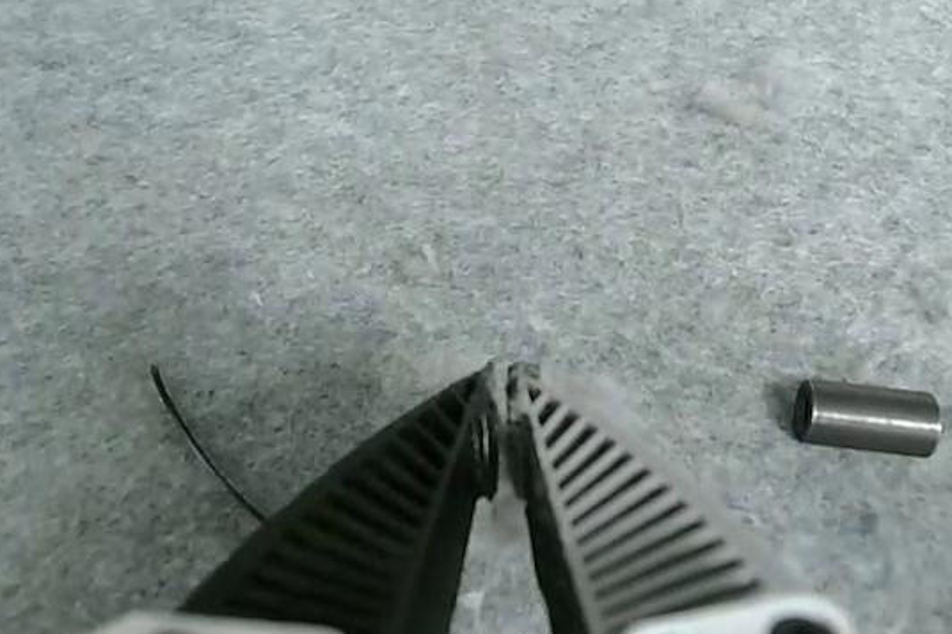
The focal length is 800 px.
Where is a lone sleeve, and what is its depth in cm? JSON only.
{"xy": [867, 418], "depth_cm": 21.3}
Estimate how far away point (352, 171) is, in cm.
28.7
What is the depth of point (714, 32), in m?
0.34
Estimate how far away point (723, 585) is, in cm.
8.3
